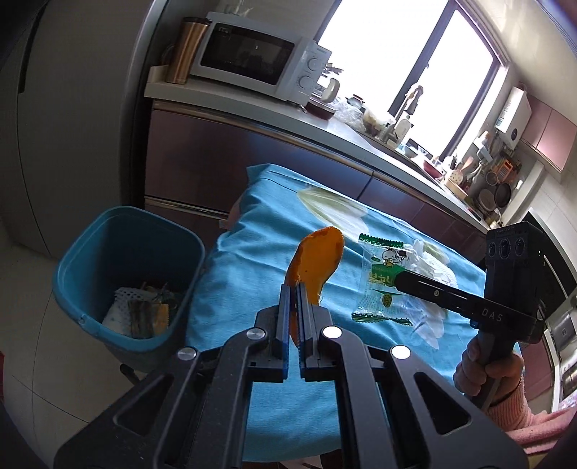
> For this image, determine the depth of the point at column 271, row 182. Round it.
15 inches
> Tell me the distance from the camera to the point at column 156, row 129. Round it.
19 inches
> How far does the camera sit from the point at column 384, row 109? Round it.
46 inches
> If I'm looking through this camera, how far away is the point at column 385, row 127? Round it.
41 inches
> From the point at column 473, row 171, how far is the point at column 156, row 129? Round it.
83 inches
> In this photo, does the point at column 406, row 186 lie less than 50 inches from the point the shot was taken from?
yes
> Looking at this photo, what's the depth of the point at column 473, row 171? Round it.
53 inches
